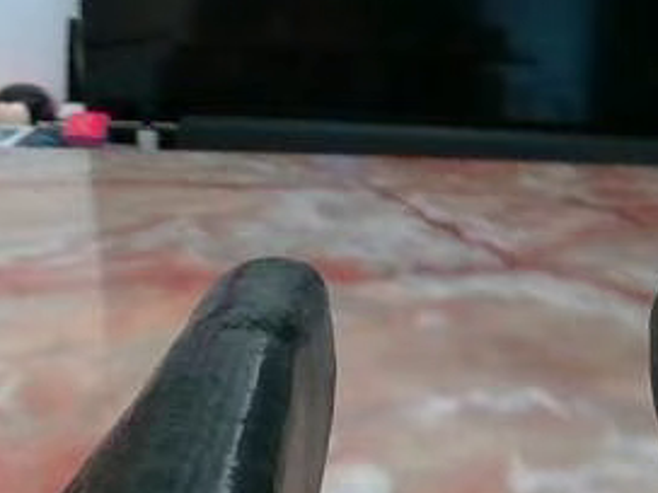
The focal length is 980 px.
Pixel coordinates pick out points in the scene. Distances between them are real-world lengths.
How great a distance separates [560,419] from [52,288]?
28.4 cm

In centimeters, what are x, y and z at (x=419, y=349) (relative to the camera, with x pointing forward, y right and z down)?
(45.8, 4.3, 4.9)

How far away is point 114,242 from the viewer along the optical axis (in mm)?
622

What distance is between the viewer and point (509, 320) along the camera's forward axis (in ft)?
1.651

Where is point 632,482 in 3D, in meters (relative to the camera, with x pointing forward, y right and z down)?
(0.340, 0.109, 0.085)

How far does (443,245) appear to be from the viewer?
63.7cm

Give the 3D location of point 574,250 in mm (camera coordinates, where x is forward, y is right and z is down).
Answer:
(639, 162, 3)

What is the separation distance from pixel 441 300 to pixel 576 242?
0.564 feet

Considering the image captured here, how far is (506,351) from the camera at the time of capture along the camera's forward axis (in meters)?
0.459

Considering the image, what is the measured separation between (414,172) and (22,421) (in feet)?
1.771

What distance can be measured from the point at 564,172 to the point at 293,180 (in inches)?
10.07

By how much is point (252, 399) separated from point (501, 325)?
44.0 cm

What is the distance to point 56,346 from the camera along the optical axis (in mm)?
447

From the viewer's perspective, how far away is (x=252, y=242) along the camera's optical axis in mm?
631

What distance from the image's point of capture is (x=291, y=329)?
7.5cm

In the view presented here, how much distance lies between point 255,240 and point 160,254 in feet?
0.223

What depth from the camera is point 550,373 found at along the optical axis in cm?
43.5

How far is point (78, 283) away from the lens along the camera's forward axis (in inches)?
21.17
